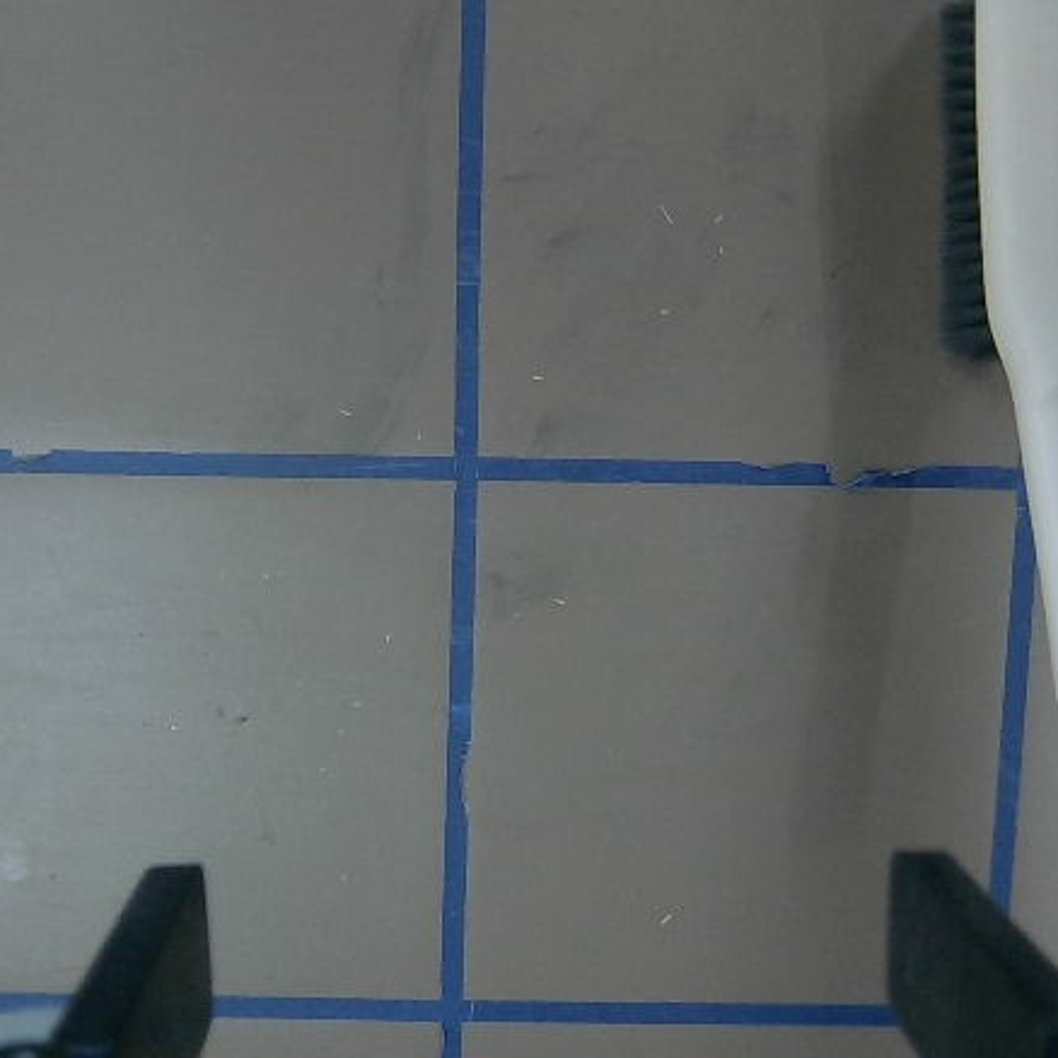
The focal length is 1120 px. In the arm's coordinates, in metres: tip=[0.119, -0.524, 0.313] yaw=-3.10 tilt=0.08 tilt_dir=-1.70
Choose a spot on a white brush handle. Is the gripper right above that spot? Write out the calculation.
White brush handle: pixel (1035, 165)
Going straight down, the gripper lands at: (482, 602)
Gap right in the image ≈ 0.204 m
Gap up in the image ≈ 0.164 m
Image right, in the arm's axes = (cos(yaw), sin(yaw)) = (cos(-3.10), sin(-3.10)) = (-0.999, -0.042)
Image up, in the arm's axes = (-sin(yaw), cos(yaw)) = (0.042, -0.999)
Move = gap right * image right + gap up * image up = 0.204 * (-0.999, -0.042) + 0.164 * (0.042, -0.999) = (-0.197, -0.172) m
Goal = tip + move = (0.119, -0.524) + (-0.197, -0.172) = (-0.078, -0.696) m
Distance to move = sqrt((-0.197)^2 + (-0.172)^2) = 0.262 m
Lined up (within 0.02 m)? 0.262 >= 0.02, so no
